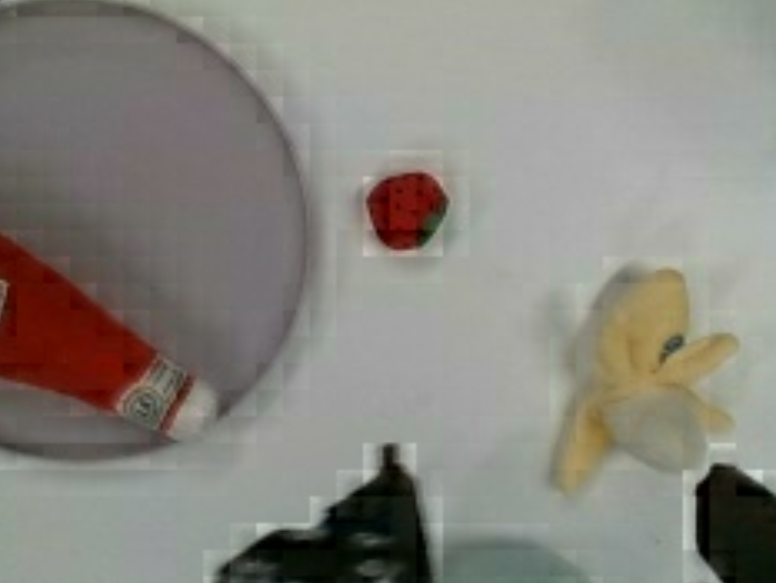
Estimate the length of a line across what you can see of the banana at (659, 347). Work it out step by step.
Physical size ~ 10.5 cm
Opposite edges: (638, 458), (675, 272)
Size in pixels = sqrt((675 - 638)**2 + (458 - 272)**2) = 190 px
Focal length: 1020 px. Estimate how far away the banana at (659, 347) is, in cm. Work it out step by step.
Distance = focal length * physical size / size in pixels = 1020 * 10.5 / 190 = 56.4 cm
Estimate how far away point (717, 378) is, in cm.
57.8
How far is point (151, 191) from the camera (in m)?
0.579
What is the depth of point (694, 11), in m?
0.581
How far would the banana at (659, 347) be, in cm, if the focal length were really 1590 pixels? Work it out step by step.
Distance = focal length * physical size / size in pixels = 1590 * 10.5 / 190 = 87.9 cm
